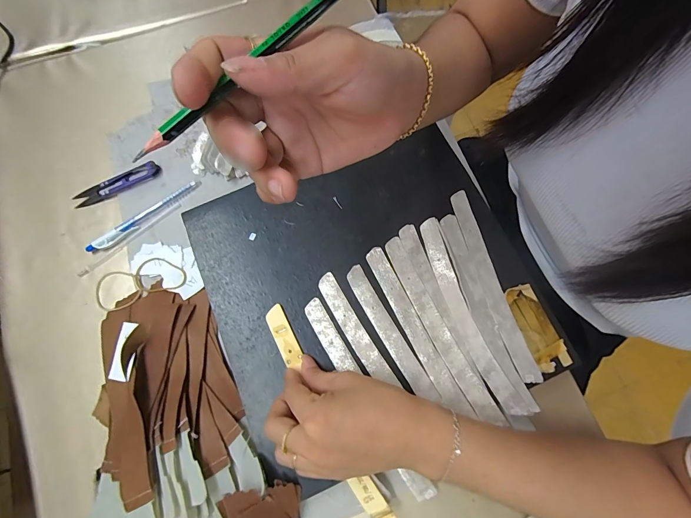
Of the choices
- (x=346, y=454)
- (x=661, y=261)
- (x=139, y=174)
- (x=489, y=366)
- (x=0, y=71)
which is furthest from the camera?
(x=0, y=71)

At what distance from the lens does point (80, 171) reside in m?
0.393

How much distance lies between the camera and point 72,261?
35.8cm

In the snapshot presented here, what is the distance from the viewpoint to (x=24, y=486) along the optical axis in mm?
306

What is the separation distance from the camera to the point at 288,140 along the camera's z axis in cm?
19.0

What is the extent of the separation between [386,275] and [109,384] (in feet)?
0.936

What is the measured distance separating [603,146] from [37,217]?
0.537m

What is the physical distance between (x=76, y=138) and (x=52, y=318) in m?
0.220

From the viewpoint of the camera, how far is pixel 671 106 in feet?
0.556

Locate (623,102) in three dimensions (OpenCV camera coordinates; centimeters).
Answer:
(15.6, -8.8, 18.6)

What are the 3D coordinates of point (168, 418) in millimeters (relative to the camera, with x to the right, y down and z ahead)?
(-151, 136, 282)

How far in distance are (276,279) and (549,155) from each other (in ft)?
0.837

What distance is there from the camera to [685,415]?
0.296m

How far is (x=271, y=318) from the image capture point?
31.7 cm

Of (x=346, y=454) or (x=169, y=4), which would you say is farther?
(x=169, y=4)

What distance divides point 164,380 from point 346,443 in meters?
0.183

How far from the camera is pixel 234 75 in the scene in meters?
0.140

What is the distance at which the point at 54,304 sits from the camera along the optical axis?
0.346m

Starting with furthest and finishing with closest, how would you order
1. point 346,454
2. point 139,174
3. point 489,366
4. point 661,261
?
point 139,174 → point 489,366 → point 346,454 → point 661,261

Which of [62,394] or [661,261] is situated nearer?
[661,261]

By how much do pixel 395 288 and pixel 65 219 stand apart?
377 mm

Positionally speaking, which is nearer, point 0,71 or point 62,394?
point 62,394

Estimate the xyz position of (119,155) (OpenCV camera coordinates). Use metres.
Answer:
(-0.274, -0.126, 0.401)
